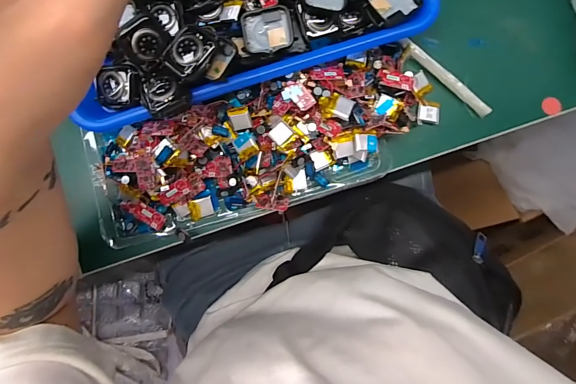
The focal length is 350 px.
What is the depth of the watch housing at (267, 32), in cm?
30.2
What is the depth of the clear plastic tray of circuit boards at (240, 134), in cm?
30.6
